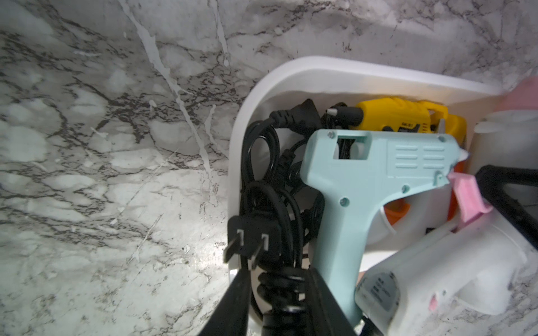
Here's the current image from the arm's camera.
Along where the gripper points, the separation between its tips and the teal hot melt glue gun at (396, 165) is 3.8 cm.
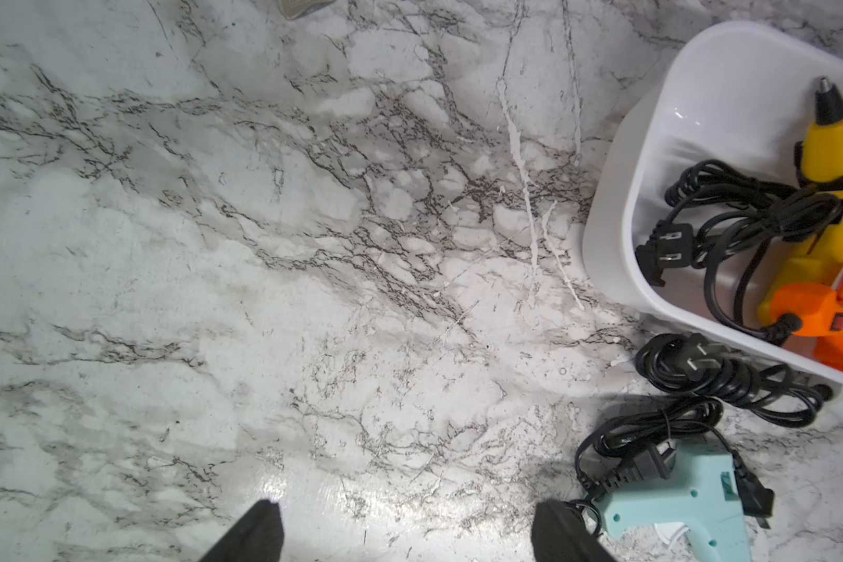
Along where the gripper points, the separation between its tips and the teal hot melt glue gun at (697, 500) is 10.3 cm.
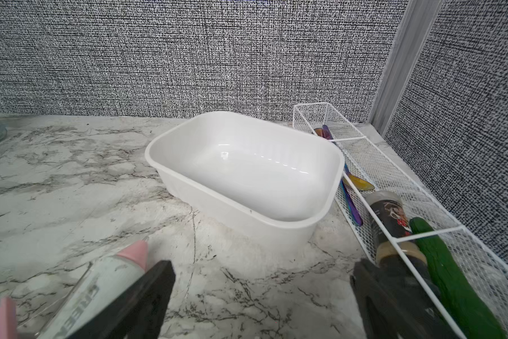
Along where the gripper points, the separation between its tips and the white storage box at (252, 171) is 21.9 cm.
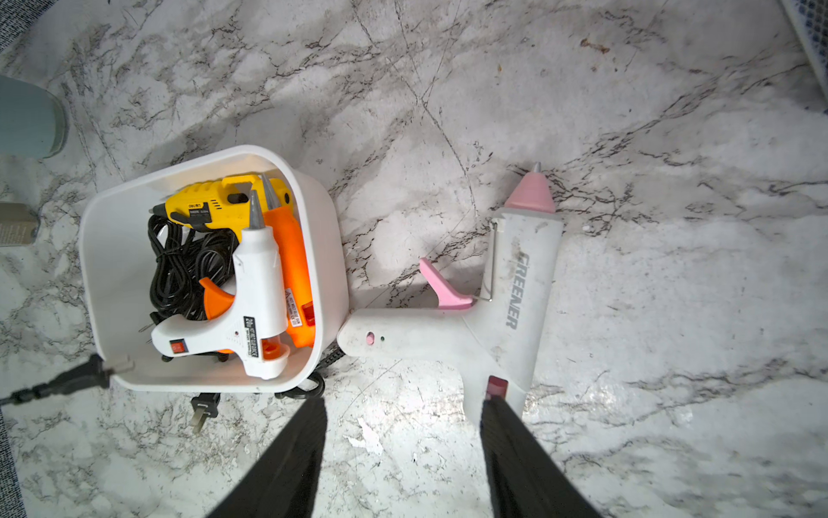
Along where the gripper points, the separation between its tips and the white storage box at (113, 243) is 18.8 cm.
